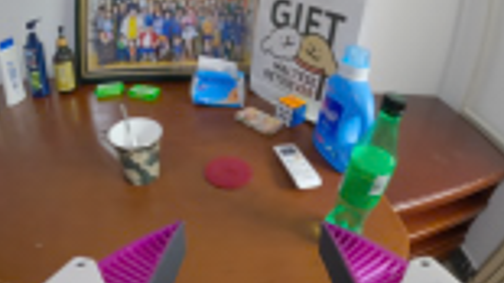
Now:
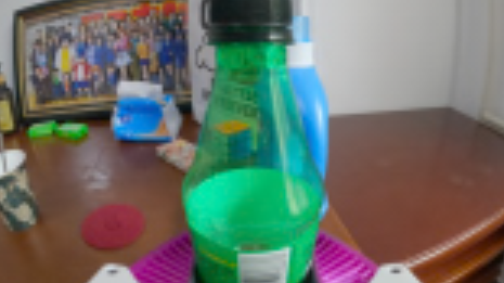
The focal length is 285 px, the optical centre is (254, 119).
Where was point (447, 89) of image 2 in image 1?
[437, 83]
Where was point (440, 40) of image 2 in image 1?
[438, 43]
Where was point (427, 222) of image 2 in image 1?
[414, 182]
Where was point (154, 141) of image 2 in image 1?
[228, 107]
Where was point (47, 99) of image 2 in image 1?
[108, 61]
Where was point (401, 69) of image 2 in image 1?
[403, 62]
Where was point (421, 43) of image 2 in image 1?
[422, 44]
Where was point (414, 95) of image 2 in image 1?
[410, 84]
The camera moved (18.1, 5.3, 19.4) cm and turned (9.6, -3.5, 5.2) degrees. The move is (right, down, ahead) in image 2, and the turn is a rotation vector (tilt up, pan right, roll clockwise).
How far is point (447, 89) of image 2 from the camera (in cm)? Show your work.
Match in image 1: (437, 83)
Lens distortion: too large to triangulate
Depth by eye ≈ 99.2 cm
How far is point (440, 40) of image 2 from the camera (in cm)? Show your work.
Match in image 1: (438, 43)
Lens distortion: too large to triangulate
Depth by eye ≈ 91.2 cm
